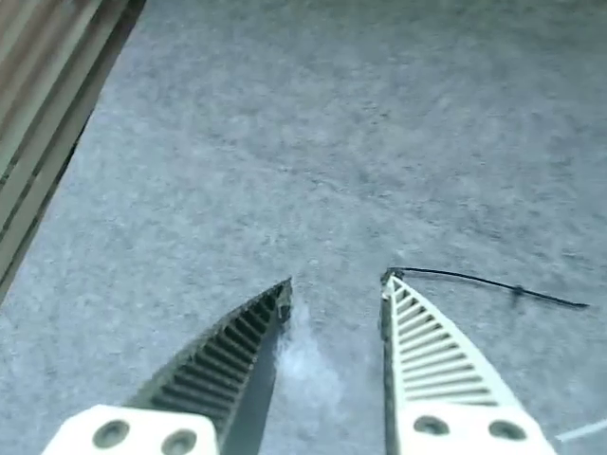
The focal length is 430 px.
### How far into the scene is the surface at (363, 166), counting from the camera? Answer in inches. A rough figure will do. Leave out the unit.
12

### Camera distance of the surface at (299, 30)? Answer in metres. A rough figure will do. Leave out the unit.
0.33

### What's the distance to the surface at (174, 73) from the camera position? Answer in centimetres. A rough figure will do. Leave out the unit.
37

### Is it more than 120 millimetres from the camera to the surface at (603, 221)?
Yes.

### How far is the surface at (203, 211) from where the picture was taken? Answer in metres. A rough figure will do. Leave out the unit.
0.33

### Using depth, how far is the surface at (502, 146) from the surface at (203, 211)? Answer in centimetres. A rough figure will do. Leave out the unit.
21

